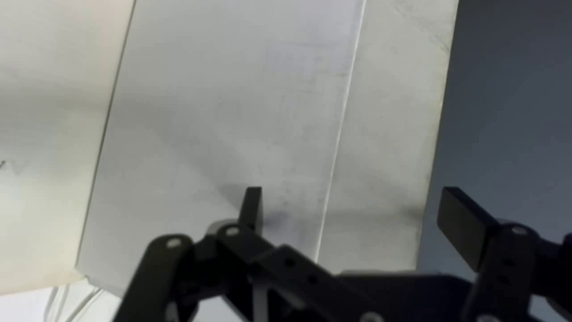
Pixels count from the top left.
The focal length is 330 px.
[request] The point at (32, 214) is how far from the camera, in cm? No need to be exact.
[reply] around 17 centimeters
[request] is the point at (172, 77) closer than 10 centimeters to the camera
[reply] no
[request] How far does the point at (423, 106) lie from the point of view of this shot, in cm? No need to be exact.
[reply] around 15 centimeters
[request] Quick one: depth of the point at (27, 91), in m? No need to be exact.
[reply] around 0.16 meters
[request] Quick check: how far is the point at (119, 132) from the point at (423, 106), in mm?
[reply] around 166 millimeters
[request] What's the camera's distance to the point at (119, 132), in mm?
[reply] around 191 millimeters
